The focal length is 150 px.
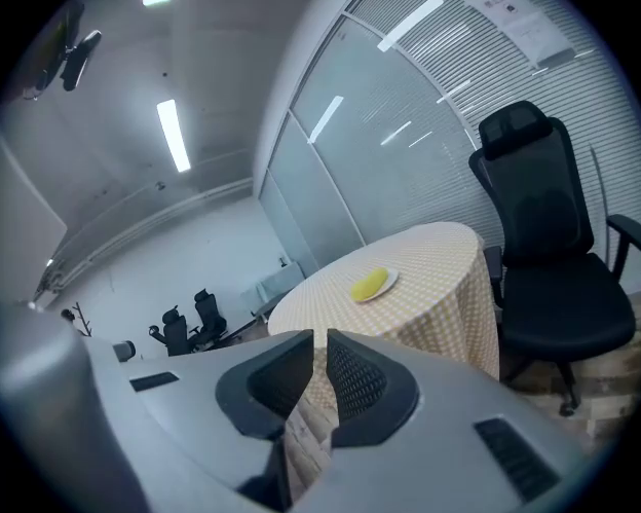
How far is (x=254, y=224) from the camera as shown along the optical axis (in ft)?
10.452

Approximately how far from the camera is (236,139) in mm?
2395

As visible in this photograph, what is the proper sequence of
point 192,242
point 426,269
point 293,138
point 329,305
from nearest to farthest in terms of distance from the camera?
point 426,269 → point 329,305 → point 293,138 → point 192,242

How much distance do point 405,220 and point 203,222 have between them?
139.53 inches

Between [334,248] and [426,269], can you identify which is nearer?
[426,269]

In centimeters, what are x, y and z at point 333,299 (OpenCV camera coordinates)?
(4.6, 15.4, 54.3)

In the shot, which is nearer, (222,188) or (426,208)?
(426,208)

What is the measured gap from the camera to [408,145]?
76.3 centimetres

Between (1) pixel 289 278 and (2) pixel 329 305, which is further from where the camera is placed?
(1) pixel 289 278

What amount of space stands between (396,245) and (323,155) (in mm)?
1114

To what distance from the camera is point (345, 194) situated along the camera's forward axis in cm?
135.5

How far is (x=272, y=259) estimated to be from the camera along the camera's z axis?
3.268 m

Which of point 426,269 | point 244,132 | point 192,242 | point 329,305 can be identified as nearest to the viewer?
point 426,269

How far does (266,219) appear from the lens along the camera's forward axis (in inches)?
129.71

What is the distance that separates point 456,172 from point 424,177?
19.5 centimetres

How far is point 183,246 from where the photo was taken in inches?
101.01

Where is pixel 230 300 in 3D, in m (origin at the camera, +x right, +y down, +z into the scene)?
(-1.808, 0.894, 2.825)

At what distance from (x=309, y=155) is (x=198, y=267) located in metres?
2.924

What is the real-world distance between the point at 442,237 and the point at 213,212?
3.737 m

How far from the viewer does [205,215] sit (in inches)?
110.41

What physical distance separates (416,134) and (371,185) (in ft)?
1.608

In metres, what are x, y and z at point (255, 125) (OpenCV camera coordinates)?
(-1.011, -2.021, 1.882)

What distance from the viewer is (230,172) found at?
2.799 meters
